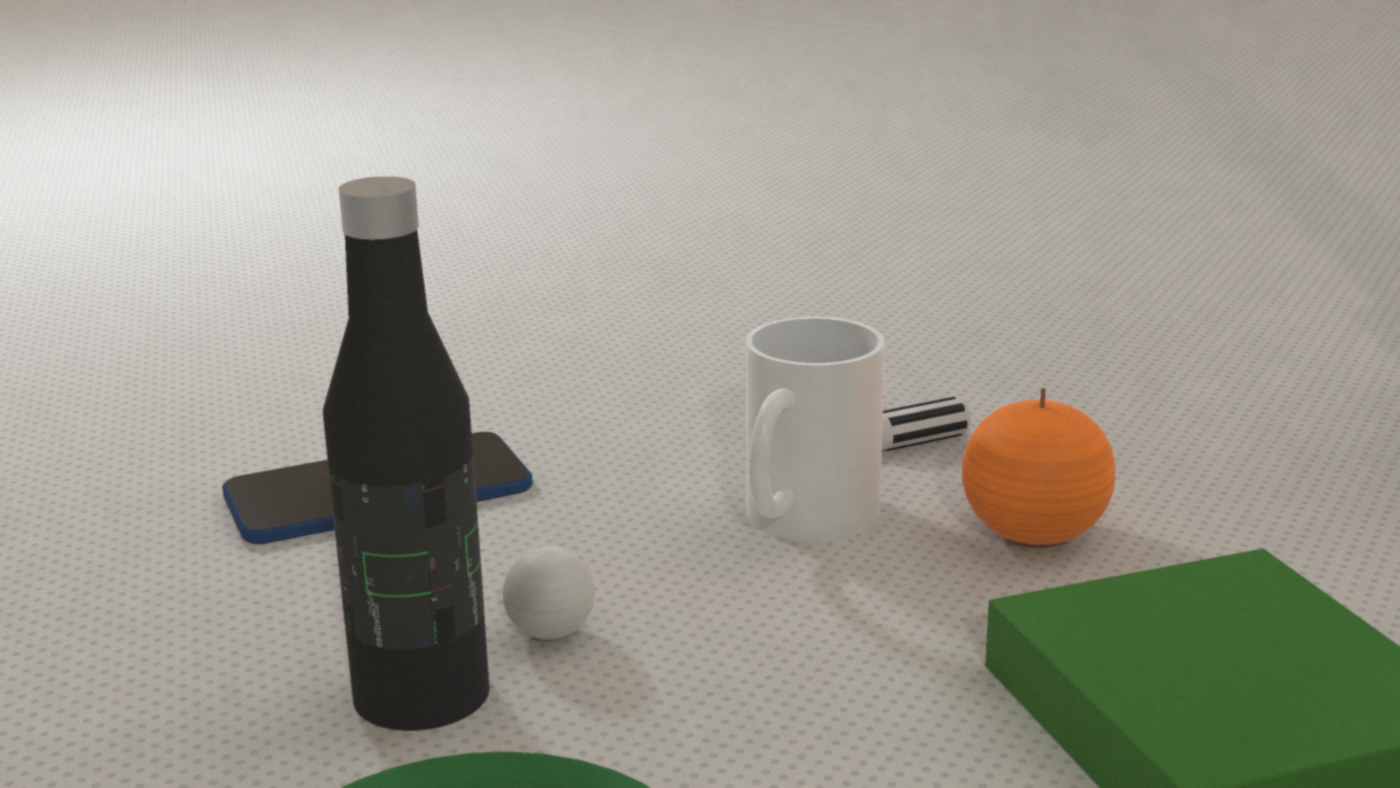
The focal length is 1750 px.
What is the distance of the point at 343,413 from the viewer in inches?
27.59

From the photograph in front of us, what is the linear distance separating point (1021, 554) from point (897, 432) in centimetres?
13.5

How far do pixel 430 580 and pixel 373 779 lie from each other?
0.086 meters

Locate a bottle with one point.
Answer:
(402, 481)

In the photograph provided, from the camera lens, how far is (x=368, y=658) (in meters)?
0.740

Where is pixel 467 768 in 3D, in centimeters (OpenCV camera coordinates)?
(-9.1, 14.7, 69.0)

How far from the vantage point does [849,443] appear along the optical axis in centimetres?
88.8

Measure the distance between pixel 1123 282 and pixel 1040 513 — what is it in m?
0.462

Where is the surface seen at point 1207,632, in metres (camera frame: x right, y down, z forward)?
(0.216, 0.101, 0.745)

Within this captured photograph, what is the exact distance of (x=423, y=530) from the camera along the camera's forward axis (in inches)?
28.12

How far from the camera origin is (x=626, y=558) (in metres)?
0.891

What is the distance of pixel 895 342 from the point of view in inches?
46.15

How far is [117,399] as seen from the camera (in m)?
1.100

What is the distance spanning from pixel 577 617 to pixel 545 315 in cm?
46.2

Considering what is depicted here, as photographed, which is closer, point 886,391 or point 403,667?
point 403,667

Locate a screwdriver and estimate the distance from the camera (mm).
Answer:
(924,423), 1006 mm

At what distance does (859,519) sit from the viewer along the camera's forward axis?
90.9 cm

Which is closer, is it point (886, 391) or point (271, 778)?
point (271, 778)

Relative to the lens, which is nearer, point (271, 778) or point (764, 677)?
point (271, 778)
